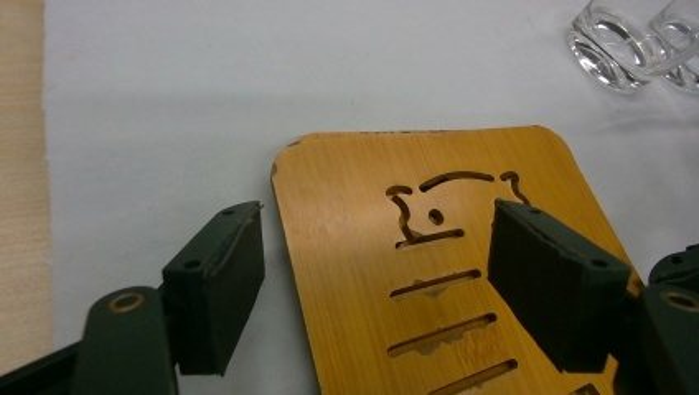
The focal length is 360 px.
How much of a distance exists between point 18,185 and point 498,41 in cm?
23.6

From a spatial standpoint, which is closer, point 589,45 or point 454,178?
point 454,178

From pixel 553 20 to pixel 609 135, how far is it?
9.5 centimetres

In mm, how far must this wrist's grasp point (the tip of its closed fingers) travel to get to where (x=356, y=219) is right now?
15

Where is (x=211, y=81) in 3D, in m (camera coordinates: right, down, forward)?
(-0.054, -0.046, 0.141)

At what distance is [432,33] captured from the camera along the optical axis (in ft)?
0.65

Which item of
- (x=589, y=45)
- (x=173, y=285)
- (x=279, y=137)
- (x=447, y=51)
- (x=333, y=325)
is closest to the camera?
(x=173, y=285)

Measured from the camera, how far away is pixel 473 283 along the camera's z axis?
131 millimetres

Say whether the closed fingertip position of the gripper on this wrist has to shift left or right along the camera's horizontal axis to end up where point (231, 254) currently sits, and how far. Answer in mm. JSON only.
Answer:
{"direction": "left", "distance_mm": 34}

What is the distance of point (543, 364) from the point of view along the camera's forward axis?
126 mm

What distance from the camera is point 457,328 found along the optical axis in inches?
4.81

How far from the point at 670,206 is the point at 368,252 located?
190 millimetres

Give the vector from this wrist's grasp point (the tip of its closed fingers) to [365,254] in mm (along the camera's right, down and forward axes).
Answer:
(-4, 12, 9)

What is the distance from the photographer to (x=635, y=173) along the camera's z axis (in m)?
0.20

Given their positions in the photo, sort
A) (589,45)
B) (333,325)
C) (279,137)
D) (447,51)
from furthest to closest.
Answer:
(589,45), (447,51), (279,137), (333,325)

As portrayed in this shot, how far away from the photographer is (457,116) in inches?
6.89

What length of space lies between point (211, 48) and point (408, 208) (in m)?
0.10

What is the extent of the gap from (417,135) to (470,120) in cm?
4.1

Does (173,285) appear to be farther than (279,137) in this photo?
No

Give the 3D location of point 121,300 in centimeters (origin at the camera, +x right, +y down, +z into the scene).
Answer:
(-4.1, 1.9, 6.4)

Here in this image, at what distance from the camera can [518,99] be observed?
0.20m

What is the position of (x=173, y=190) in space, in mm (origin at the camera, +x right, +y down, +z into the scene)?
(-58, -3, 119)

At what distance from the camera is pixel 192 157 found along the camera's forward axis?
0.12 meters

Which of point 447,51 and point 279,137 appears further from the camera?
point 447,51

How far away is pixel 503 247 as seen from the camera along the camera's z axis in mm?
92

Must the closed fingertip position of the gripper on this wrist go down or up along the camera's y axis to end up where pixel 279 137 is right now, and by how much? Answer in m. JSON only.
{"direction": "up", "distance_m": 0.031}
